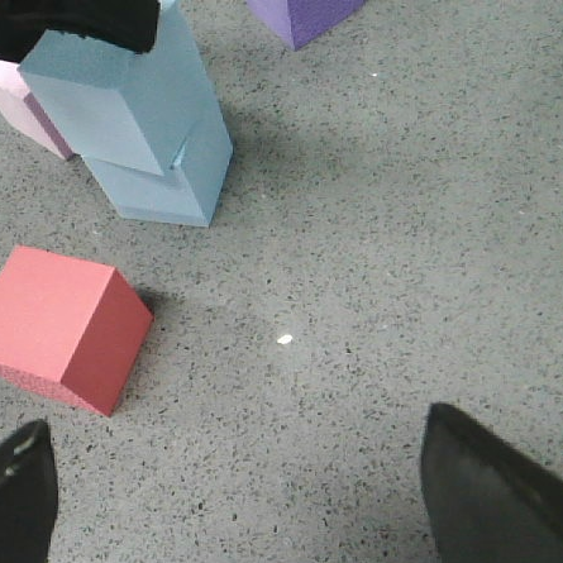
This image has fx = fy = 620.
How much up or down, in gripper terms, separates the jaws' aim from the purple cube at (296, 22)? Answer in a sentence.

On the wrist cam picture, the purple cube at (296, 22) is away from where the fingers aim, vertically, by 9.1 cm up.

To grab the red cube at (61, 323), do I steer left or right? Answer in a sentence.

From the hand's current position, the red cube at (61, 323) is to the left.

How far ahead of the fingertips, along the gripper's axis, is the purple cube at (296, 22)? Answer in a sentence.

The approach depth from the fingertips to the purple cube at (296, 22) is about 35.0 cm.

